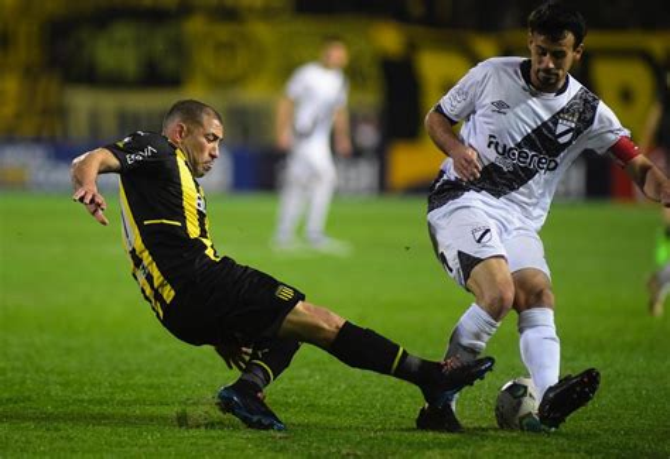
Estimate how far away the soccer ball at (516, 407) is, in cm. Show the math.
Endpoints: (520, 377), (520, 430)
Physical span ≈ 25.8 cm
Span in pixels = 430 - 377 = 53 px
Focal length ≈ 2820 px
Distance from the camera = focal length · physical span / span in pixels = 2820 · 25.8 / 53 = 1372.8 cm
